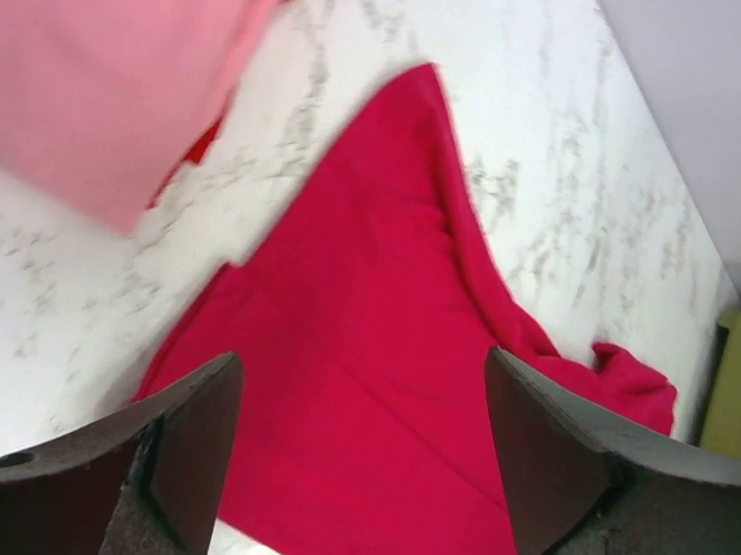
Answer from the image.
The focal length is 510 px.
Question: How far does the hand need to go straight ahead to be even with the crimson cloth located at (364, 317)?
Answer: 12.4 centimeters

